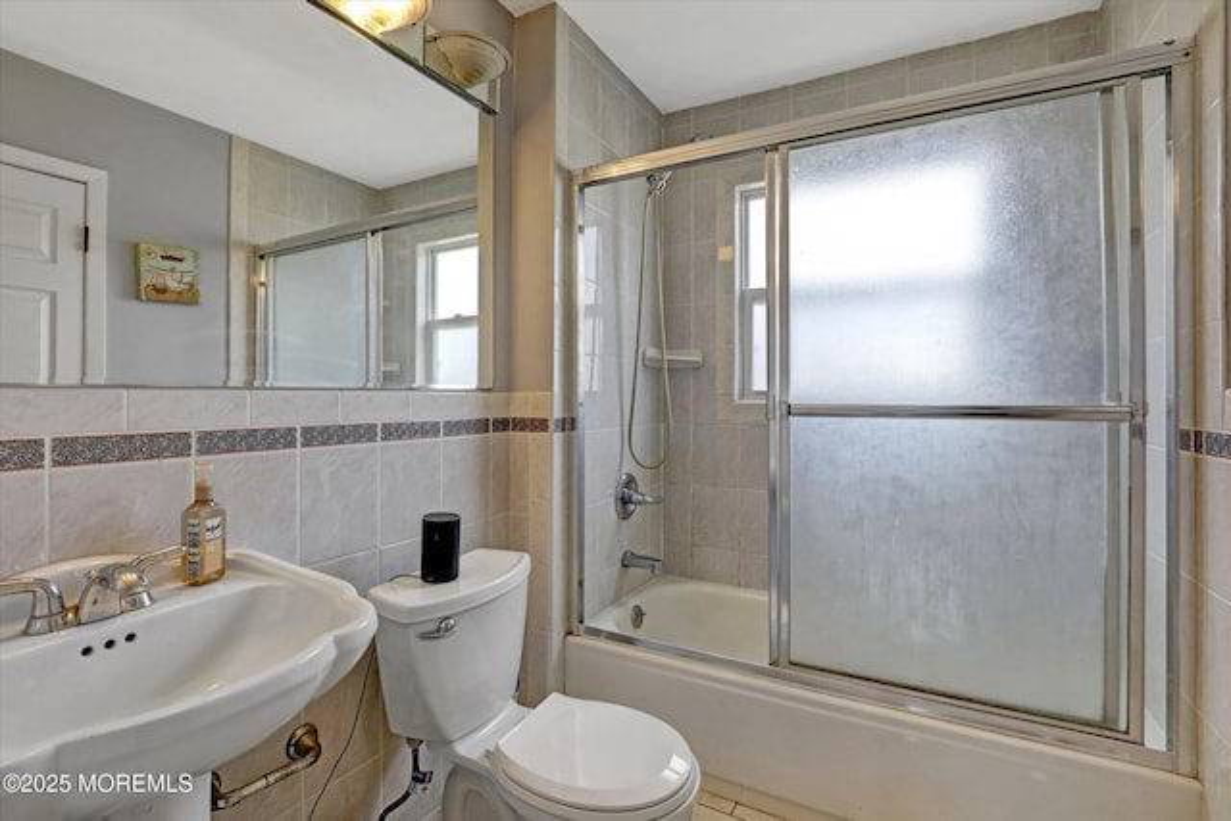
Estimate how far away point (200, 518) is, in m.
1.01
